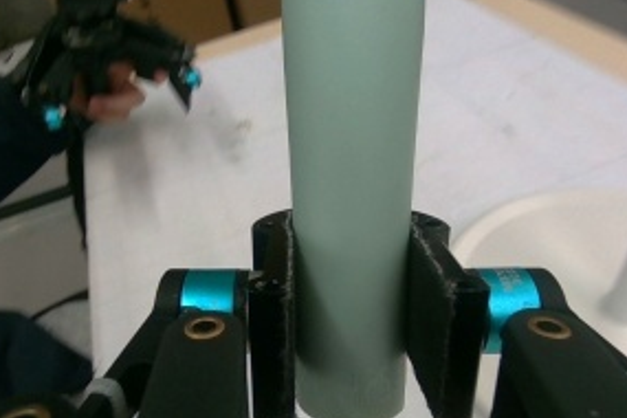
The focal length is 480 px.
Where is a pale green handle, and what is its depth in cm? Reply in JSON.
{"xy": [353, 7], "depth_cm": 7.2}
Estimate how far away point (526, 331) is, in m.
0.06
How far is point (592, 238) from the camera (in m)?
0.31
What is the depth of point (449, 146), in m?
0.42
